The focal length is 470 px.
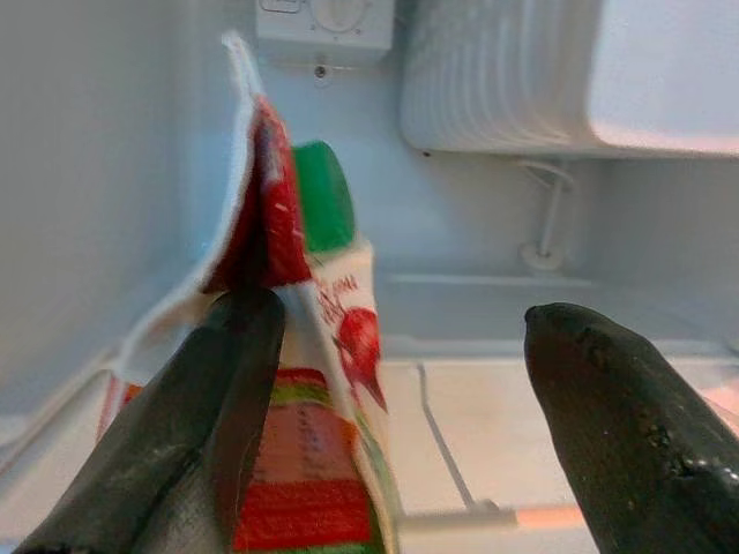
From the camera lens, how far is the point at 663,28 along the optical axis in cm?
11.7

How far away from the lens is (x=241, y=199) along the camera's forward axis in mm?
86

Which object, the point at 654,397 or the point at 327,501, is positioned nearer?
the point at 654,397

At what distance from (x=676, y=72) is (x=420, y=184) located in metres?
0.253

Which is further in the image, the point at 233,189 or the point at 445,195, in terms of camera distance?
the point at 445,195

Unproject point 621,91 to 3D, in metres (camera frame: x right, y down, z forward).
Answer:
(0.066, -0.047, 0.120)

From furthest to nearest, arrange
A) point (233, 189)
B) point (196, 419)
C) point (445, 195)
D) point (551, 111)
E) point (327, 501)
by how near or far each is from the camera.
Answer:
point (445, 195)
point (551, 111)
point (327, 501)
point (233, 189)
point (196, 419)

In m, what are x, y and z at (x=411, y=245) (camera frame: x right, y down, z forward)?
(0.035, -0.022, 0.377)

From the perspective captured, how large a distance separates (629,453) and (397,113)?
0.324 meters

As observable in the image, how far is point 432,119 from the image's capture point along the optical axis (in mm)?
283

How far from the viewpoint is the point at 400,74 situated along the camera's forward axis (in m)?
0.342

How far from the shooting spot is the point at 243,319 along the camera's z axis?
78mm

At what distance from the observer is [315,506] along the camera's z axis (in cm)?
10.9

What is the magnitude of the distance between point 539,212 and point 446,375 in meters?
0.212

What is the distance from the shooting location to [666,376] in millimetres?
68

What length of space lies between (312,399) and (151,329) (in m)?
0.043

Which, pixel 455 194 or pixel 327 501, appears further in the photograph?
pixel 455 194

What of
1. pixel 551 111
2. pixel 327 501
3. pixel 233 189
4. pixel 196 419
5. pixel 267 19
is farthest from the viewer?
pixel 267 19

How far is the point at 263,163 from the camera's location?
0.087m

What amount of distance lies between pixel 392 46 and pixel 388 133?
0.060 meters

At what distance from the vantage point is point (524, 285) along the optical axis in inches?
15.44

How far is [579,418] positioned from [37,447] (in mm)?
158

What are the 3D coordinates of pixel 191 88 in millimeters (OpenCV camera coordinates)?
(-122, -127, 323)
